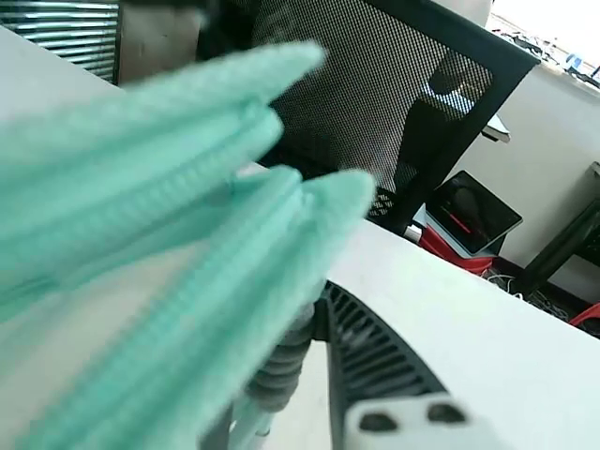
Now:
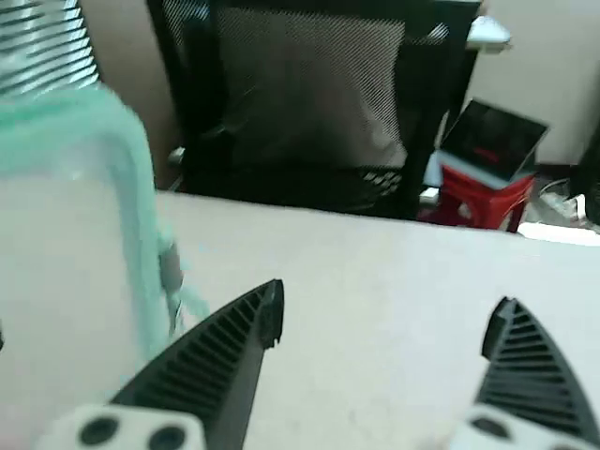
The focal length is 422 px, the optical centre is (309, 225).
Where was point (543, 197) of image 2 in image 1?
hidden
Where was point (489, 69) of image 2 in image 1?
[483, 153]
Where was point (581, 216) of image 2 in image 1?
hidden
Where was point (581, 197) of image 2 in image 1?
[521, 296]
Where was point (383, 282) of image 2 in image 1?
[371, 283]
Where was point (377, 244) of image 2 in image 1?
[372, 246]
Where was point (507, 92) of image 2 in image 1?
[490, 179]
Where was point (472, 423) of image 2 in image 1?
on the gripper
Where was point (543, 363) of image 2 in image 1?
on the gripper
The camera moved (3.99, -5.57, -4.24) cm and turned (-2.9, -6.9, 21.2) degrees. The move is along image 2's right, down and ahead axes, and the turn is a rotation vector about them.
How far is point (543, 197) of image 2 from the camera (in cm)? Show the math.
Same point in image 1: hidden, so can't triangulate
Depth ≈ 206.4 cm
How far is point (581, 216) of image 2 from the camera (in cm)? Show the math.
Same point in image 1: hidden, so can't triangulate
Depth ≈ 193.4 cm
